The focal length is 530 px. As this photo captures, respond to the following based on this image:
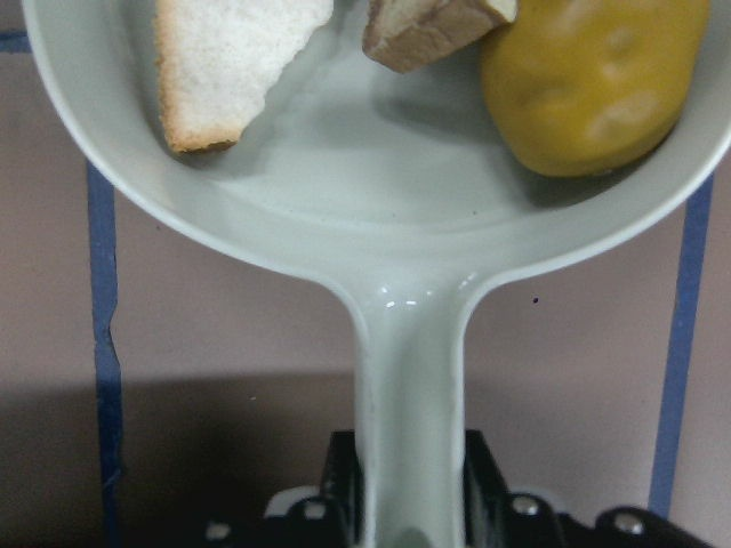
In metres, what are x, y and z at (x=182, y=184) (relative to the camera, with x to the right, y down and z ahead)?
(-0.058, -0.028, 0.165)

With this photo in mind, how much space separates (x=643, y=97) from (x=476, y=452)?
0.109m

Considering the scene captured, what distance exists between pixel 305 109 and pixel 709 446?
0.729ft

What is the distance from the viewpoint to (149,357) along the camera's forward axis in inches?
8.63

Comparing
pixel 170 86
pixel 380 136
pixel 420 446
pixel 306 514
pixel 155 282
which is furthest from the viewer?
pixel 155 282

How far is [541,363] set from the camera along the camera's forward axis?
0.735 ft

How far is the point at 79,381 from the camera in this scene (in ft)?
0.722

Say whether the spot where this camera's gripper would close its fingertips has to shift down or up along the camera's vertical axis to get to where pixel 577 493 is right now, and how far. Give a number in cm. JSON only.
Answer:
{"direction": "down", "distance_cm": 3.9}

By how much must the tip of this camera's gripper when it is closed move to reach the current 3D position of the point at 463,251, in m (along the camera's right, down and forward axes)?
(0.018, -0.065, 0.005)

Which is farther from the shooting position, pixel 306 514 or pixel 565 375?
pixel 565 375

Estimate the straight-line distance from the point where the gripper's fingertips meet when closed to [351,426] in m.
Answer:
0.069

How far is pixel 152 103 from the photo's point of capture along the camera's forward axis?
177 mm

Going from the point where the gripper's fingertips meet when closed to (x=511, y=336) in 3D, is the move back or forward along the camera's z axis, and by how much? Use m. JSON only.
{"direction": "forward", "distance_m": 0.062}

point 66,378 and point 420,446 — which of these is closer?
point 420,446

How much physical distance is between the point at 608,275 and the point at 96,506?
0.781 feet

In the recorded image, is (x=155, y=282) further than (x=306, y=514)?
Yes

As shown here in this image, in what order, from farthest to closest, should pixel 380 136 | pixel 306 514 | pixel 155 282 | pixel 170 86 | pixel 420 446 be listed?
1. pixel 155 282
2. pixel 380 136
3. pixel 170 86
4. pixel 420 446
5. pixel 306 514

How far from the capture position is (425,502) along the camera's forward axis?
0.133 meters

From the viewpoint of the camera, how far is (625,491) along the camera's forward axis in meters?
0.233

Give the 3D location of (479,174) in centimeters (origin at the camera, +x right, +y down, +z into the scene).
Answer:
(4.0, -3.6, 19.1)

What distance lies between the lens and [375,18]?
0.170 metres

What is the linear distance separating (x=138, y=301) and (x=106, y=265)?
19mm

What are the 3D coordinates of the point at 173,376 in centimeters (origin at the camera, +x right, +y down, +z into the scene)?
(-8.1, 4.2, 22.1)

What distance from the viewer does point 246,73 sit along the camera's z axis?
0.173 m

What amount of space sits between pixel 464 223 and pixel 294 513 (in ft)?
0.369

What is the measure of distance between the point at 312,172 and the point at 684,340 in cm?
17.0

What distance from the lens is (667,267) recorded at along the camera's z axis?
0.219 metres
